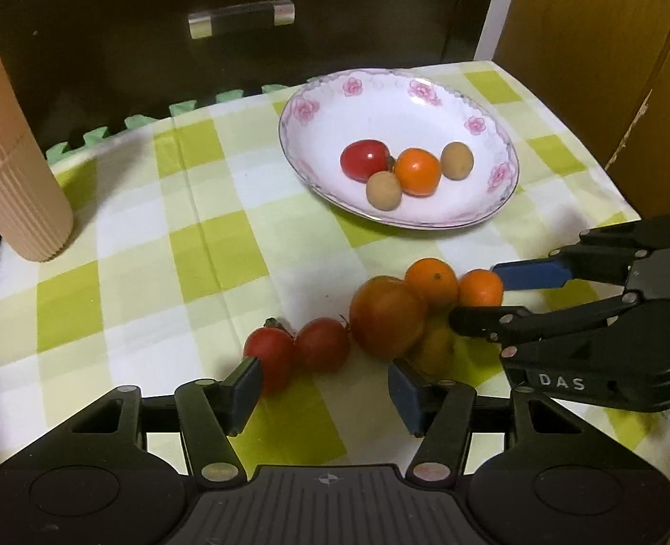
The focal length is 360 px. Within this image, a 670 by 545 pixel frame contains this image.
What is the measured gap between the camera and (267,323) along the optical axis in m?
0.191

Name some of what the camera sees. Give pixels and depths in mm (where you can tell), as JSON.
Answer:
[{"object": "handle", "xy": [240, 18], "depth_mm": 237}, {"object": "checked cloth", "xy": [185, 246], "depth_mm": 222}, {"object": "pink ribbed cylinder", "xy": [7, 151]}, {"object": "flowered white plate", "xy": [309, 97], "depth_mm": 269}, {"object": "large tomato", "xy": [387, 316], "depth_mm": 174}]

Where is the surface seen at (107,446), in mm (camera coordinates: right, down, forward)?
(-49, 37, 59)

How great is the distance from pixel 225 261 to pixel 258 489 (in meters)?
0.180

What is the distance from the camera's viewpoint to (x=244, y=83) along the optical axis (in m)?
0.308

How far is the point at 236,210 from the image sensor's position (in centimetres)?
24.0

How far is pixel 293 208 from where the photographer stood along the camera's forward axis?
24.5cm

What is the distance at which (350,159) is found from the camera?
239mm

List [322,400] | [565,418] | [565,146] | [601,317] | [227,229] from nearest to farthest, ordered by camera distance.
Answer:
1. [565,418]
2. [601,317]
3. [322,400]
4. [227,229]
5. [565,146]

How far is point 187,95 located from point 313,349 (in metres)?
0.273

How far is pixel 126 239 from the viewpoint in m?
0.220

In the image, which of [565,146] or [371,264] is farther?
[565,146]

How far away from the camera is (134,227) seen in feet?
0.739

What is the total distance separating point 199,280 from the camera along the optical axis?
8.28 inches

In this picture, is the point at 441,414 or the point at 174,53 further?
the point at 174,53

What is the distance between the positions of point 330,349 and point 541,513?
5.52 inches

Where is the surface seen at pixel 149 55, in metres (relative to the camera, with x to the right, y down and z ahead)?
(-0.162, -0.193, 0.243)

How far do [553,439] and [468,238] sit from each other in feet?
0.649
